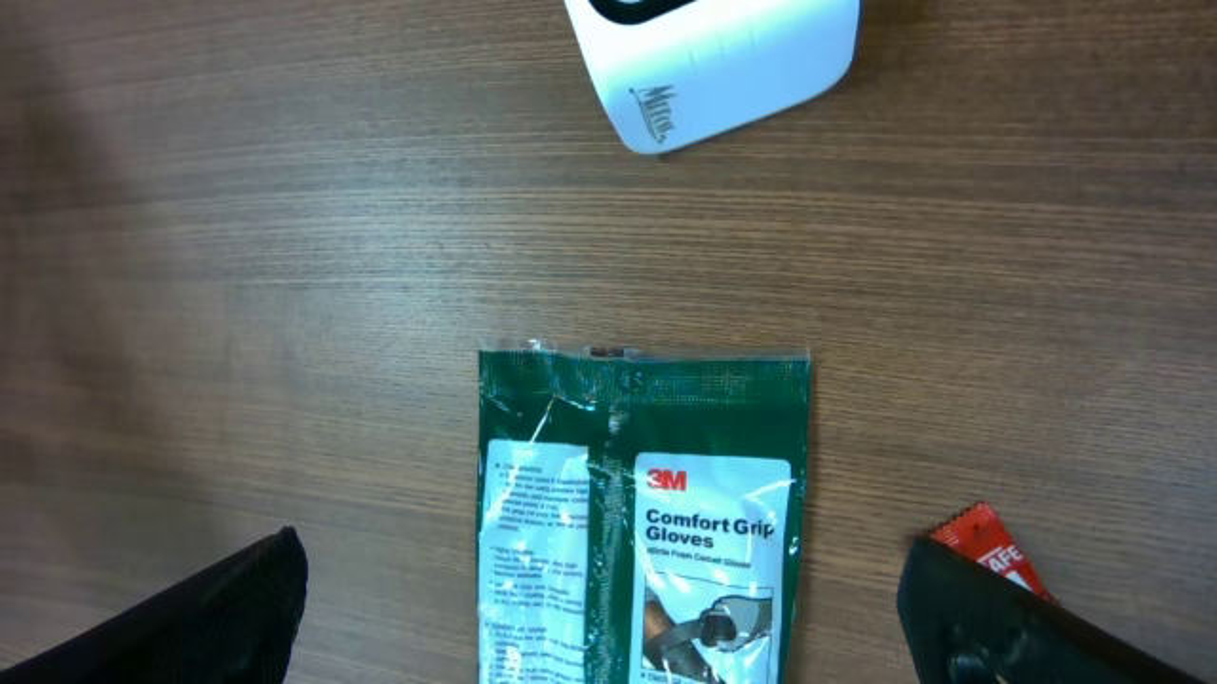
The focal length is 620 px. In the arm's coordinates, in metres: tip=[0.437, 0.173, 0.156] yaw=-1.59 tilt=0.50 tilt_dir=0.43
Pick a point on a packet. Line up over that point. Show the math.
Packet: pixel (643, 449)
Where the gripper would land: (693, 437)
Gap right in the image ~ -0.020 m
Gap up in the image ~ -0.005 m
Image right, in the arm's axes = (cos(yaw), sin(yaw)) = (cos(-1.59), sin(-1.59)) = (-0.019, -1.000)
Image up, in the arm's axes = (-sin(yaw), cos(yaw)) = (1.000, -0.019)
Move = gap right * image right + gap up * image up = -0.020 * (-0.019, -1.000) + (-0.005) * (1.000, -0.019) = (-0.005, 0.020) m
Goal = tip + move = (0.437, 0.173) + (-0.005, 0.020) = (0.432, 0.193) m
Distance to move = sqrt((-0.005)**2 + 0.020**2) = 0.021 m
Lined up before moving (within 0.02 m)? 0.021 >= 0.02, so no
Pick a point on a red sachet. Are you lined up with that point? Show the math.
Red sachet: pixel (974, 532)
Where the gripper would land: (693, 437)
Gap right in the image ~ 0.103 m
Gap up in the image ~ -0.032 m
Image right, in the arm's axes = (cos(yaw), sin(yaw)) = (cos(-1.59), sin(-1.59)) = (-0.019, -1.000)
Image up, in the arm's axes = (-sin(yaw), cos(yaw)) = (1.000, -0.019)
Move = gap right * image right + gap up * image up = 0.103 * (-0.019, -1.000) + (-0.032) * (1.000, -0.019) = (-0.034, -0.102) m
Goal = tip + move = (0.437, 0.173) + (-0.034, -0.102) = (0.403, 0.071) m
Distance to move = sqrt((-0.034)**2 + (-0.102)**2) = 0.108 m
Lined up (within 0.02 m)? 0.108 >= 0.02, so no
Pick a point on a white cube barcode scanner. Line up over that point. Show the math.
White cube barcode scanner: pixel (704, 65)
Where the gripper would land: (693, 437)
Gap right in the image ~ 0.007 m
Gap up in the image ~ 0.127 m
Image right, in the arm's axes = (cos(yaw), sin(yaw)) = (cos(-1.59), sin(-1.59)) = (-0.019, -1.000)
Image up, in the arm's axes = (-sin(yaw), cos(yaw)) = (1.000, -0.019)
Move = gap right * image right + gap up * image up = 0.007 * (-0.019, -1.000) + 0.127 * (1.000, -0.019) = (0.127, -0.009) m
Goal = tip + move = (0.437, 0.173) + (0.127, -0.009) = (0.564, 0.164) m
Distance to move = sqrt(0.127**2 + (-0.009)**2) = 0.127 m
Lined up before moving (within 0.02 m)? 0.127 >= 0.02, so no
